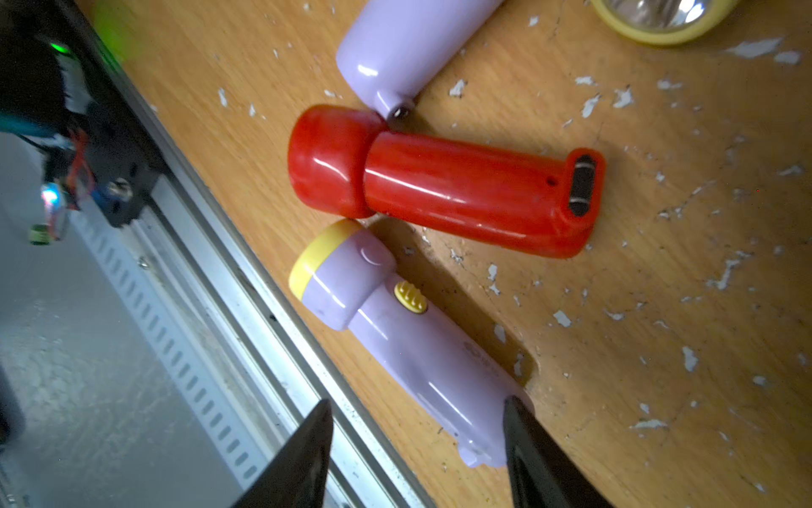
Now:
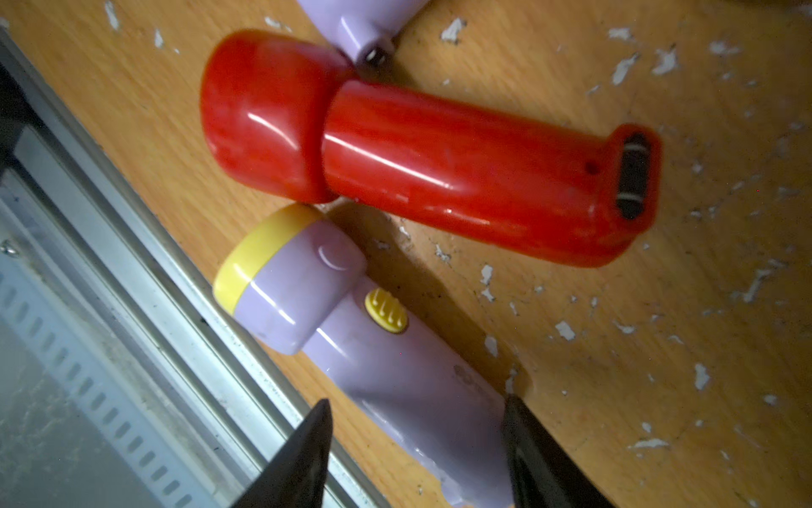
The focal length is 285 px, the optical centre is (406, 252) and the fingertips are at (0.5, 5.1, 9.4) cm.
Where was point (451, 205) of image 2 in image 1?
[453, 213]
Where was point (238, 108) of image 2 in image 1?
[310, 156]
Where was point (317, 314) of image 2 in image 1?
[359, 298]
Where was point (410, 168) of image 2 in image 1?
[424, 189]
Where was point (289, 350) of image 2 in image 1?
[338, 326]
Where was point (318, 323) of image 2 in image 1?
[359, 305]
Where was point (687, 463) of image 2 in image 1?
[688, 444]
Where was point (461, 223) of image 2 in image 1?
[462, 227]
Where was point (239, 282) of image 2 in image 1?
[305, 274]
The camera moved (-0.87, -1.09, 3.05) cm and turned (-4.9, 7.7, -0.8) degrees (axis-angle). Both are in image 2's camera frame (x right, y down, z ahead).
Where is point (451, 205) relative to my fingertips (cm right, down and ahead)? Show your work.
Same point in image 1: (453, 213)
Lens distortion: small
With the camera's turn undone = (453, 213) rotated by (4.9, -7.7, 0.8) degrees = (415, 189)
Shift in x = 415 - 451 = -36 px
Pixels from centre = 415 - 406 = 9 px
Depth = (focal length * move right - pixels from centre * move ahead) / shift = (285 * (-0.87) - 9 * 3.05) / (-36) = (-247.95 - 27.45) / (-36) = -275.4 / (-36) = 7.6 cm
Right of the camera = (x - centre x) * depth / focal length = (451 - 406) * 7.6 / 285 = 1.2 cm
Down from the camera = (y - centre y) * depth / focal length = (205 - 252) * 7.6 / 285 = -1.3 cm
Offset = (right, down, depth) - fingertips = (1.2, -1.3, 7.6) - (0.5, 5.1, 9.4) = (0.7, -6.4, -1.8) cm
Between the fingers? no
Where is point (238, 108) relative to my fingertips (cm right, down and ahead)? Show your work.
Same point in image 1: (310, 156)
Lens distortion: small
With the camera's turn undone = (310, 156) rotated by (4.9, -7.7, 0.8) degrees = (262, 120)
Shift in x = 262 - 238 = 24 px
Pixels from centre = 262 - 406 = -144 px
Depth = (focal length * move right - pixels from centre * move ahead) / shift = (285 * (-0.87) - (-144) * 3.05) / 24 = (-247.95 - (-439.2)) / 24 = 191.25 / 24 = 8.0 cm
Right of the camera ≈ -4.7 cm
Down from the camera ≈ -3.8 cm
Offset = (right, down, depth) - fingertips = (-4.7, -3.8, 8.0) - (0.5, 5.1, 9.4) = (-5.2, -8.9, -1.4) cm
Between the fingers? no
